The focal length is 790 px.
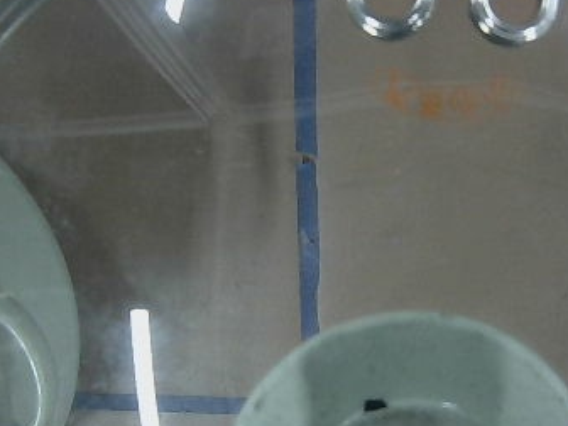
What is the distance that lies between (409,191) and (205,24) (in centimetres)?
12.0

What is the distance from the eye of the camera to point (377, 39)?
350 millimetres

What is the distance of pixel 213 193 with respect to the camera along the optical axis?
1.252ft

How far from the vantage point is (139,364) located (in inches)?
16.29

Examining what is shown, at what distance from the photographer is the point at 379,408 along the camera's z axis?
0.473ft

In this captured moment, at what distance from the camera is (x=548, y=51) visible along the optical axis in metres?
0.340

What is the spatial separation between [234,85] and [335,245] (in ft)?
0.293

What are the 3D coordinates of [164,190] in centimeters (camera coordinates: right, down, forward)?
(-5.7, -1.1, 38.5)

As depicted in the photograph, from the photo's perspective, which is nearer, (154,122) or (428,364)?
(428,364)

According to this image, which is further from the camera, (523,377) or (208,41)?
(208,41)

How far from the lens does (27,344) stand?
11.95 inches

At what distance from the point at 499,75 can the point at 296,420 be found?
241 millimetres

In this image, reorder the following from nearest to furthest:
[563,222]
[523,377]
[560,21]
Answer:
[523,377]
[560,21]
[563,222]

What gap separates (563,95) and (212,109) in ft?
0.524

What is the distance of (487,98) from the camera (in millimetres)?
349

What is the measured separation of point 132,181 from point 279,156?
0.073 metres

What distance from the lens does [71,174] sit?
390mm

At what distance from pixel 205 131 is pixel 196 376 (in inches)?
5.07

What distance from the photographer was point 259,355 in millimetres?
402

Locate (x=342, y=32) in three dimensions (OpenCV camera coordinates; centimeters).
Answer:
(2.6, -8.0, 35.2)

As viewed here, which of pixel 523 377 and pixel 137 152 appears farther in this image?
pixel 137 152

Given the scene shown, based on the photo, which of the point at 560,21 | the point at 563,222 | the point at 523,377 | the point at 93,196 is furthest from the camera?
the point at 93,196

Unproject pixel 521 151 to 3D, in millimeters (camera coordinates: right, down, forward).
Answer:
(108, -28, 353)
